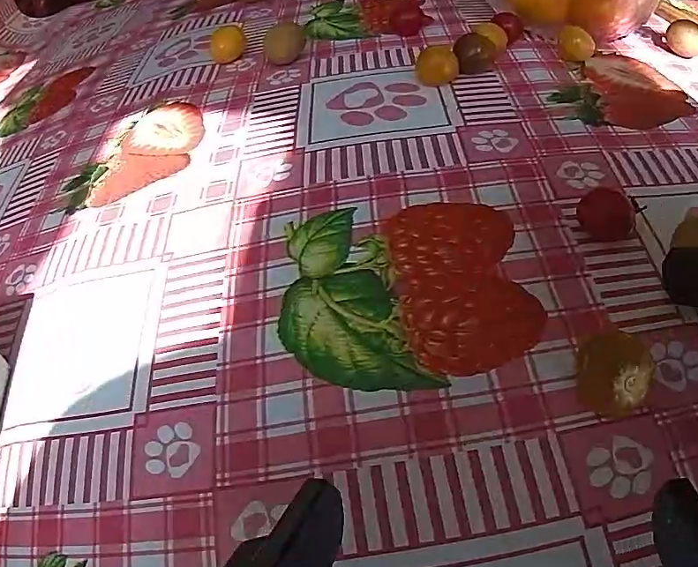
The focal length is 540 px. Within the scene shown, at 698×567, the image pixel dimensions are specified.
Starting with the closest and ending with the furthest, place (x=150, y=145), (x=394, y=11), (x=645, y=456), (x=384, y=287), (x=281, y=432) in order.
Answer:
(x=645, y=456)
(x=281, y=432)
(x=384, y=287)
(x=150, y=145)
(x=394, y=11)

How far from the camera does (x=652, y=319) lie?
0.507ft

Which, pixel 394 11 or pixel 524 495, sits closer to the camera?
pixel 524 495

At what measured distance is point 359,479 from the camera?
0.453ft

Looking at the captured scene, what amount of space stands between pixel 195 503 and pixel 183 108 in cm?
22.1

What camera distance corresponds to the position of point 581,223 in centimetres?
17.7

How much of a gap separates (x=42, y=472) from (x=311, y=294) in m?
0.113

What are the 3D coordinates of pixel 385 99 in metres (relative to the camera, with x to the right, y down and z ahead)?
(0.014, -0.091, 0.259)

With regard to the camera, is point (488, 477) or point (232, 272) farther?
point (232, 272)

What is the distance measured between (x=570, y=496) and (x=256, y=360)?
10.2 cm

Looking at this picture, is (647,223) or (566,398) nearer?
(566,398)

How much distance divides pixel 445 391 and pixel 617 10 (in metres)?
0.241

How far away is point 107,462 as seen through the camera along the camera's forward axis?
0.155 metres

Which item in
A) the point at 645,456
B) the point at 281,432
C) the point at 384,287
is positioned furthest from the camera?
the point at 384,287

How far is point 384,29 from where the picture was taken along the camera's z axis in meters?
0.321

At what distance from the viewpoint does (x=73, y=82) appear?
36.4cm

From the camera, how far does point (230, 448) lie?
0.151m

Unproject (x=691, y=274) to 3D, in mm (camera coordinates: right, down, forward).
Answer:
(100, -5, 138)

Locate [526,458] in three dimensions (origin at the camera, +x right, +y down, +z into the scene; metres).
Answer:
(0.046, 0.047, 0.134)

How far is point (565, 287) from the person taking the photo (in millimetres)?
169

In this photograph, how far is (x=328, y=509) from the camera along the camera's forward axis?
0.345 ft

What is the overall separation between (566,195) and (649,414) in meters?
0.096

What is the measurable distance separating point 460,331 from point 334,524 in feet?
0.255
